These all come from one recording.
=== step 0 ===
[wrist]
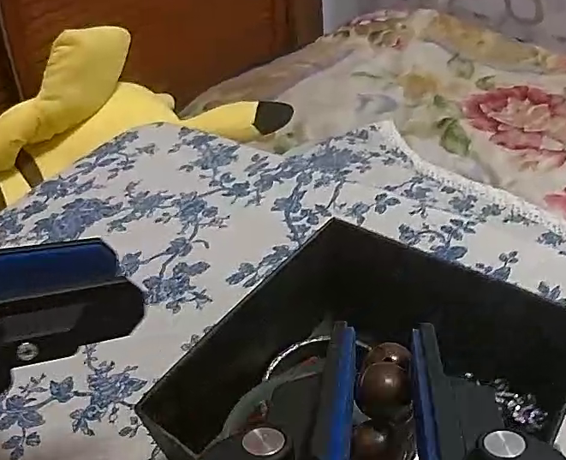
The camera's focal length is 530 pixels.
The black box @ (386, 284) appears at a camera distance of 23.8 cm.
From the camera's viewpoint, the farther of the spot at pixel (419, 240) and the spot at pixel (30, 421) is the spot at pixel (419, 240).
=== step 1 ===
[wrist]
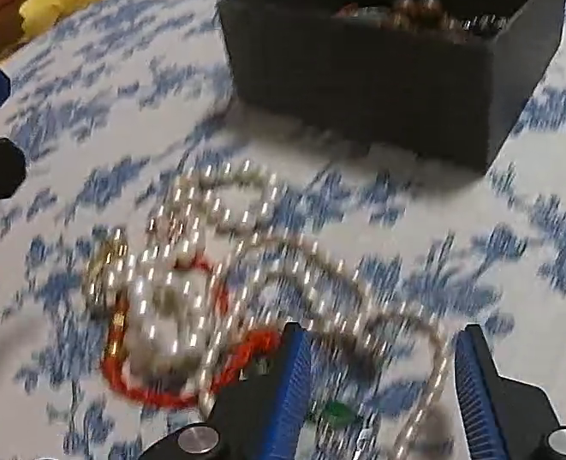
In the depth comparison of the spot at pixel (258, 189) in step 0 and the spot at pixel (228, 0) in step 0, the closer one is the spot at pixel (258, 189) in step 0.
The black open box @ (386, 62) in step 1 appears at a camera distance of 18.3 cm.
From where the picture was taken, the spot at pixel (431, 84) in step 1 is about 17.8 cm away.
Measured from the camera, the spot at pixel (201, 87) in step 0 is 116.7 cm away.
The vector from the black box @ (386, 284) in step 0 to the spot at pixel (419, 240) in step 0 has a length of 8.2 cm.
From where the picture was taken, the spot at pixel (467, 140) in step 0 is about 90.0 cm away.
